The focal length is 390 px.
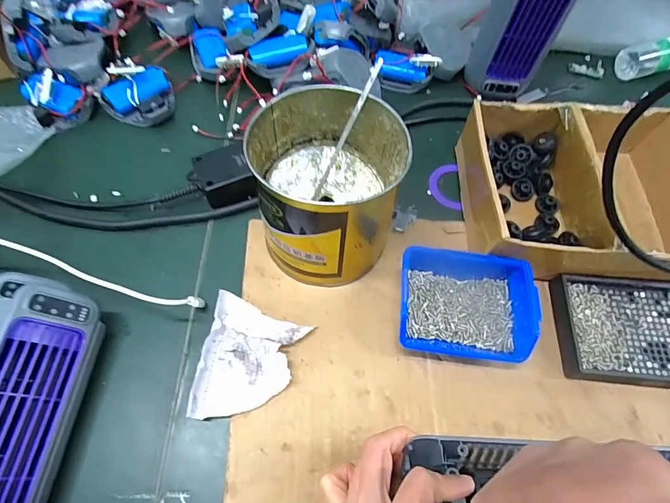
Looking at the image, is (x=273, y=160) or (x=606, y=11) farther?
(x=606, y=11)

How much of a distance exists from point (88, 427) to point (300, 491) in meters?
0.17

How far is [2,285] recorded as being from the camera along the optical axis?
0.978 feet

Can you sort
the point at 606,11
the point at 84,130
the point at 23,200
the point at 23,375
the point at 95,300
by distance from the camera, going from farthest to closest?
1. the point at 606,11
2. the point at 84,130
3. the point at 23,200
4. the point at 95,300
5. the point at 23,375

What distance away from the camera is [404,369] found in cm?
33.3

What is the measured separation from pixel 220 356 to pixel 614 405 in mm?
335

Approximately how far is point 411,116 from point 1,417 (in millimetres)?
463

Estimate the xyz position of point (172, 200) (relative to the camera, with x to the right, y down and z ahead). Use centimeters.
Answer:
(-16.5, -5.2, 39.5)

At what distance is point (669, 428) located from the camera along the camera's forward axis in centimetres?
32.2

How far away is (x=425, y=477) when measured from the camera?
236 millimetres

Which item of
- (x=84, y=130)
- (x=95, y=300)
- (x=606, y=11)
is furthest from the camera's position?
(x=606, y=11)

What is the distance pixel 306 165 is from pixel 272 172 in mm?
32

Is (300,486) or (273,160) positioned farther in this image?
(273,160)

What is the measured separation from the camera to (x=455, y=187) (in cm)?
42.9

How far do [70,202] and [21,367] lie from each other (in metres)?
0.18

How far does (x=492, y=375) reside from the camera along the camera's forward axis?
1.104ft

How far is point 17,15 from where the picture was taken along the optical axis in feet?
1.39

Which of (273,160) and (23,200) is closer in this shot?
(273,160)

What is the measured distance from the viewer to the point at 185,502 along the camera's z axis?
0.28 meters

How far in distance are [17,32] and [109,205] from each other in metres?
0.23

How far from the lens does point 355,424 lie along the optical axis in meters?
0.31

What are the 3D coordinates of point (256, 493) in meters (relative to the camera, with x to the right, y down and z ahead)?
(-0.058, 0.177, 0.286)

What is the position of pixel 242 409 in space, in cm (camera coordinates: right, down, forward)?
(-7.3, 12.3, 30.5)
